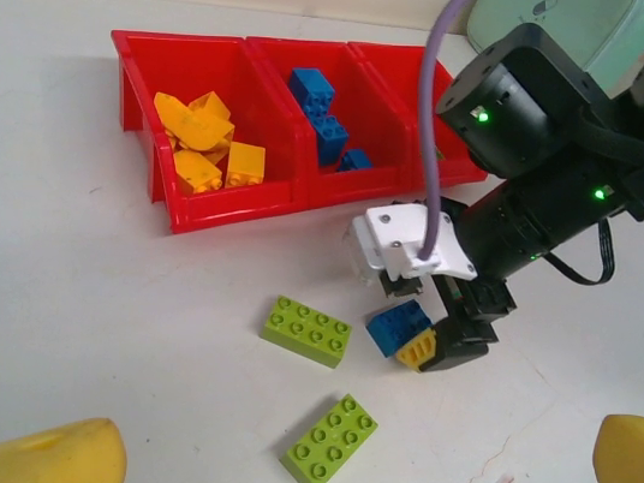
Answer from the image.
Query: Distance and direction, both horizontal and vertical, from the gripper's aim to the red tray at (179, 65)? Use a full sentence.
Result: Move 16.2 centimetres left and 5.1 centimetres up to align with the red tray at (179, 65).
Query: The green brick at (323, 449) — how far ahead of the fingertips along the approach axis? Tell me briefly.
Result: Still 15.8 centimetres.
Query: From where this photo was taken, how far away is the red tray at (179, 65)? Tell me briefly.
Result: Its depth is about 43.3 centimetres.
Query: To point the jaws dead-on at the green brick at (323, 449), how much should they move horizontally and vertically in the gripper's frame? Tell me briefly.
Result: Move 2.0 centimetres left and 17.1 centimetres down.
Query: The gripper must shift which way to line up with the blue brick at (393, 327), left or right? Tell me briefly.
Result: My answer: right.
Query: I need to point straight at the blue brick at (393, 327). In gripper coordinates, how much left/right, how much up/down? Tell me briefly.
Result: Move 3.2 centimetres right and 14.3 centimetres down.
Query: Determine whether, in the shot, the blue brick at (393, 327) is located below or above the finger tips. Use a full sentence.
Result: The blue brick at (393, 327) appears above the finger tips in the shot.
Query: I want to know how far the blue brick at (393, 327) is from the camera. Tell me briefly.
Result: That's 39.1 centimetres.
